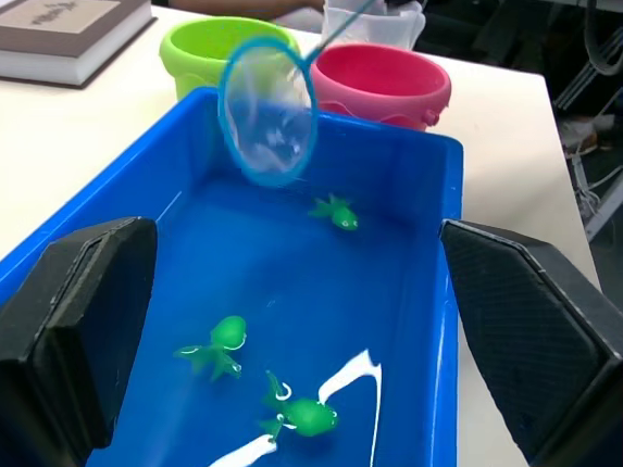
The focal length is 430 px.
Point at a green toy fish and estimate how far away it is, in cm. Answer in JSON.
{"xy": [228, 336], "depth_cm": 21.9}
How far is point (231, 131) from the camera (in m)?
0.234
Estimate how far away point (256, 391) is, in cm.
21.0
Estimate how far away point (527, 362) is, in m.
0.067
